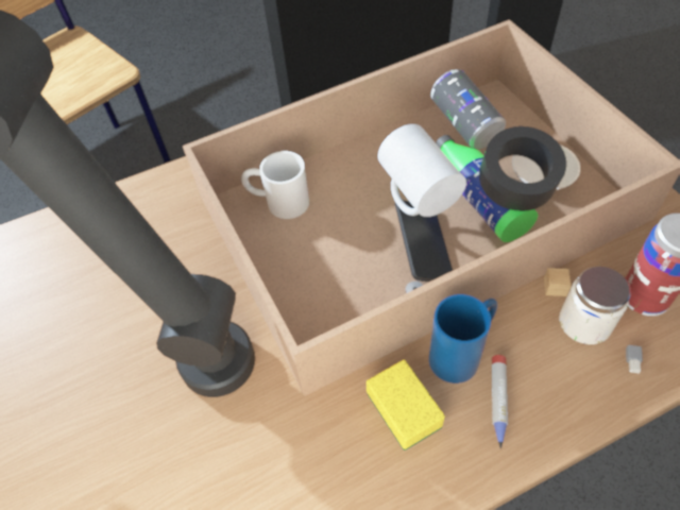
The mug at pixel (462, 326) appears at a camera distance of 82.2 centimetres.
The phone at pixel (424, 244) appears at a camera distance of 91.8 centimetres.
The plug at pixel (633, 358) appears at a camera distance of 81.2 centimetres.
The spot at pixel (422, 100) appears at a camera distance of 110.6 centimetres.
The spot at pixel (371, 187) appears at a camera distance of 102.5 centimetres.
The spot at pixel (91, 451) appears at a camera distance of 79.4 centimetres.
